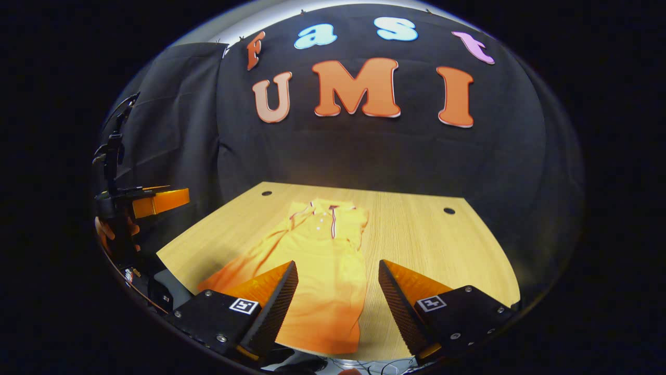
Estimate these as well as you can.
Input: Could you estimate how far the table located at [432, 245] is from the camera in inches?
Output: 14.6
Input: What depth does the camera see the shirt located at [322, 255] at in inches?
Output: 14.4
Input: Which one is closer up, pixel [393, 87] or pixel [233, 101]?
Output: pixel [393, 87]
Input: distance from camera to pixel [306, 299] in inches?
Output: 9.6
